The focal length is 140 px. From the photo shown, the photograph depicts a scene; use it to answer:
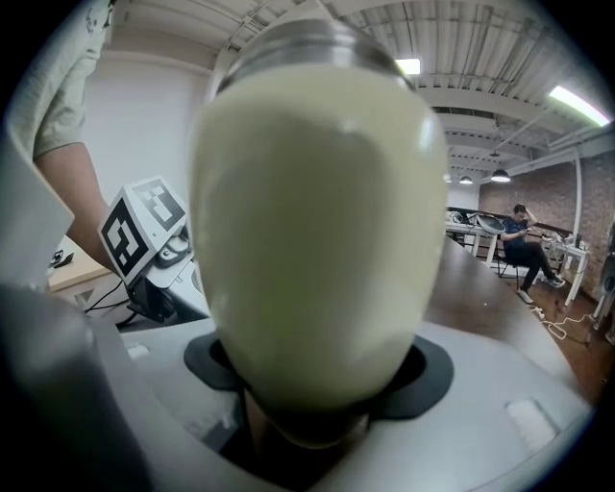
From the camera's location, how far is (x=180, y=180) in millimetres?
1029

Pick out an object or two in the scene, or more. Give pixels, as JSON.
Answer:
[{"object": "bottle", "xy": [317, 222]}]
